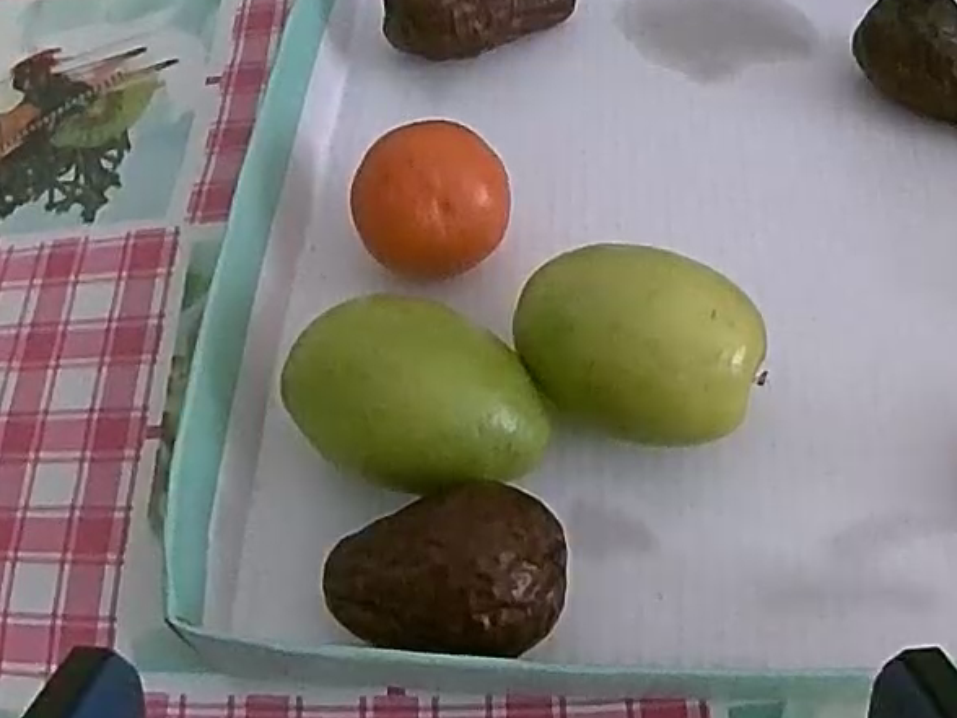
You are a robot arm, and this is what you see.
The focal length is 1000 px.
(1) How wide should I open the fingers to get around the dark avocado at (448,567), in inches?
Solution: Maybe 1.2 inches.
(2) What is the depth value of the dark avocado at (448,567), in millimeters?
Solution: Looks like 173 millimeters.
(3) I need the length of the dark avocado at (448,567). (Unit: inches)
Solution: 1.8 inches end to end.
